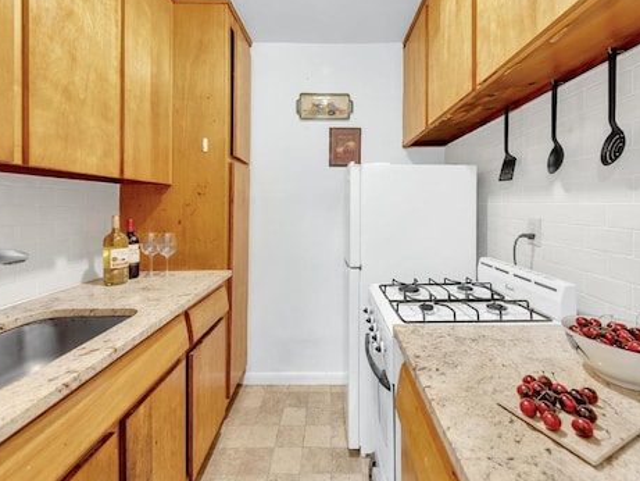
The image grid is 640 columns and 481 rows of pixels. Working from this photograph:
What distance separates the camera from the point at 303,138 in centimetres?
241

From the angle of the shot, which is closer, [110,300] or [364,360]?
[110,300]

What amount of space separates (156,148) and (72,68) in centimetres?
58

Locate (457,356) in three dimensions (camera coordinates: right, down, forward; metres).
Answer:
(0.36, 0.30, 0.89)

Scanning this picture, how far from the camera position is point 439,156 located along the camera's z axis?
2.50 meters

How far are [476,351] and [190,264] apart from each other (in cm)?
157

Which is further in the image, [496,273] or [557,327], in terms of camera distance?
[496,273]

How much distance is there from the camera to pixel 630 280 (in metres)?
0.98

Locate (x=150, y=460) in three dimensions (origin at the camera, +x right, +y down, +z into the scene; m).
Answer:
(-0.54, 0.70, 1.16)

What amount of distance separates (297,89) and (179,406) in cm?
203

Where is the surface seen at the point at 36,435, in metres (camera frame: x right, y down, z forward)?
(-0.57, 0.39, 0.73)

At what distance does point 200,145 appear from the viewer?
6.29 ft

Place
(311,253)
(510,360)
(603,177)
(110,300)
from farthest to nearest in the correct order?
(311,253), (110,300), (603,177), (510,360)

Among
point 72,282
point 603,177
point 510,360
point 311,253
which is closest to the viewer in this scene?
point 510,360

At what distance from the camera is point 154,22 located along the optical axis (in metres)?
1.69

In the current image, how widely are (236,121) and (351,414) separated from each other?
177cm

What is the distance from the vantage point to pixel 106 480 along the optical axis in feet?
3.08

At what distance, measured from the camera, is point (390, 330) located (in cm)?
115

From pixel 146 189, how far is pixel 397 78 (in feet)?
5.94

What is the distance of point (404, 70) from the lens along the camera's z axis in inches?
90.6

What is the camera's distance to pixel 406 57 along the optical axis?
2245mm

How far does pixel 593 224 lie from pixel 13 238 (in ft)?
6.94

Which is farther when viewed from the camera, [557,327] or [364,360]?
[364,360]
